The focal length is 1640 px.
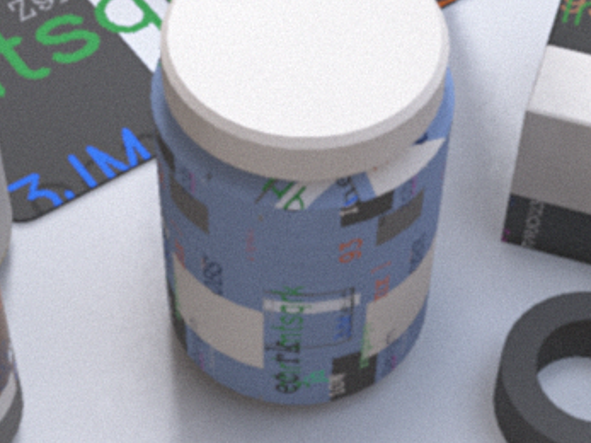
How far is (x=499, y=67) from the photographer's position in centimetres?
52.6

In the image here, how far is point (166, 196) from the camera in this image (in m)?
0.405

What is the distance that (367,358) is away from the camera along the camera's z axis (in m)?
0.433

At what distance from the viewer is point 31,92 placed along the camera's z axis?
51.4cm

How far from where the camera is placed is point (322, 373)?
0.431 m

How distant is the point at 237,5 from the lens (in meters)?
0.385

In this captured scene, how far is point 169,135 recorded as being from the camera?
38.5 centimetres

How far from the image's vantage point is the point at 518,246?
18.97 inches
